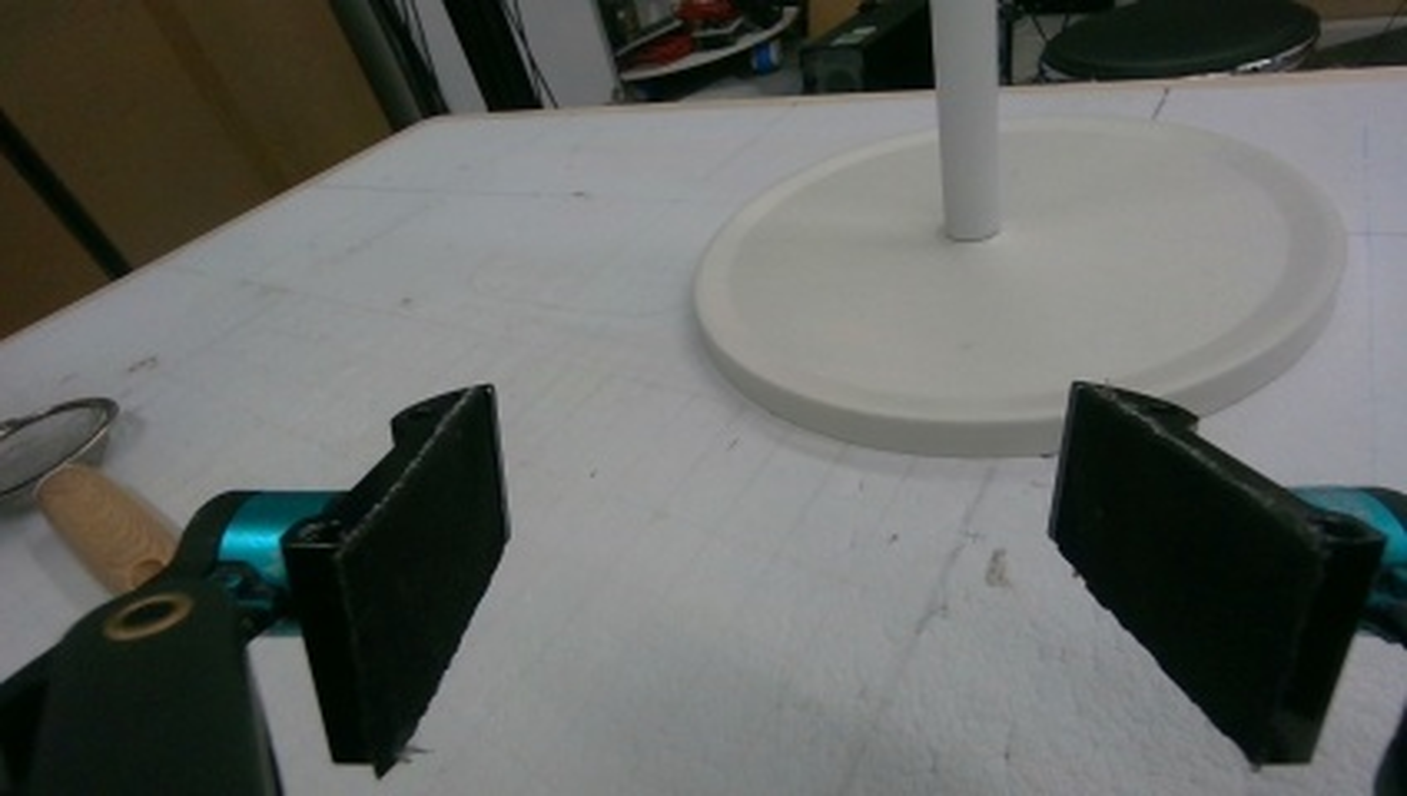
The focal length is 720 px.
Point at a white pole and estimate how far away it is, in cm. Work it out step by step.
Location: (960, 84)
Endpoints: (939, 121), (995, 120)
Apparent span = sqrt((995 - 939)^2 + (121 - 120)^2) = 56 px
True span: about 1.7 cm
Depth = focal length * true span / apparent span = 720 * 1.7 / 56 = 21.9 cm
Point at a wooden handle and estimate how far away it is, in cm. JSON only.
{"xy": [121, 538], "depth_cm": 23.3}
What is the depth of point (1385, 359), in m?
0.183
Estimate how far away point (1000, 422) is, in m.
0.186
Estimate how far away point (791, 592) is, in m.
0.175
